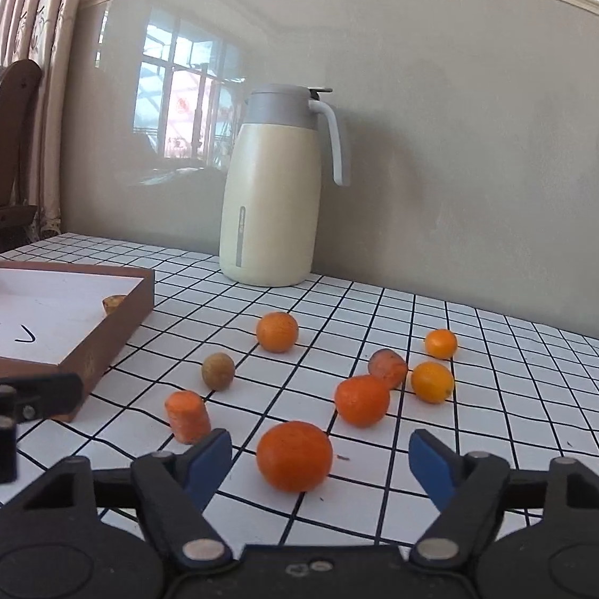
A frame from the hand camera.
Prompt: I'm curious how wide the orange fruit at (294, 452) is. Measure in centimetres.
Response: 4.2cm.

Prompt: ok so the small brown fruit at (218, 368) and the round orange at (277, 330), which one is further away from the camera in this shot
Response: The round orange.

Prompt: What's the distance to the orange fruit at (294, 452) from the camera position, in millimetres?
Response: 206mm.

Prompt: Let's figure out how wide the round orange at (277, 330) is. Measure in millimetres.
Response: 38mm.

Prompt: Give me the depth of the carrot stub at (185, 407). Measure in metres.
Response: 0.238m.

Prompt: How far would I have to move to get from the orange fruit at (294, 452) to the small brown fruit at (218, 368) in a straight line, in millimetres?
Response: 113mm.

